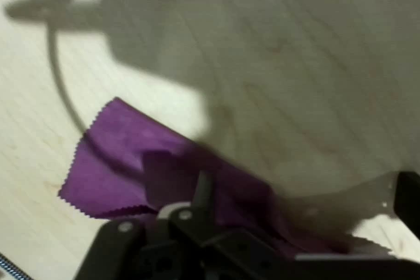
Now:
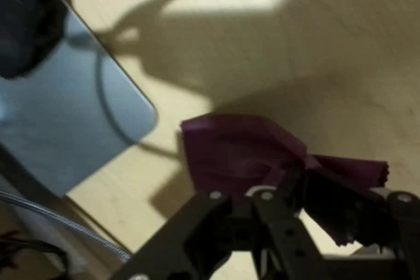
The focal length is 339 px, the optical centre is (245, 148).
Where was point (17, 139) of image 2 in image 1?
out of view
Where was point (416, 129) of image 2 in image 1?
[264, 19]
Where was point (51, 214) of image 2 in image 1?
out of view
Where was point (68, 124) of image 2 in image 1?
out of view
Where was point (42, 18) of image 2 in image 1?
out of view
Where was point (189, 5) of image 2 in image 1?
out of view
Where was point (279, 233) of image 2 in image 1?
on the gripper
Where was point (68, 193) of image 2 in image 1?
out of view
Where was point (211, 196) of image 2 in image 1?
on the gripper
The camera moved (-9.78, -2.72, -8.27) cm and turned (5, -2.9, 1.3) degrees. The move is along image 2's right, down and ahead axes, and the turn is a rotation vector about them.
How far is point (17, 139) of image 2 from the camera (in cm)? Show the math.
Match in image 1: out of view, so can't triangulate
Depth by eye ≈ 30.8 cm
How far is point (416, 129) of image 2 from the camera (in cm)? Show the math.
Match in image 1: (264, 19)
Lens distortion: small
With the camera's turn undone = (264, 19) rotated by (-5, 2.9, -1.3) degrees = (278, 51)
Parallax in x = 278 - 416 = -138 px
Pixels from centre = 278 - 245 = 33 px
Depth = (focal length · move right - pixels from centre · move ahead) / parallax = (339 · (-9.78) - 33 · (-8.27)) / (-138) = (-3315.42 - (-272.91)) / (-138) = -3042.51 / (-138) = 22.0 cm
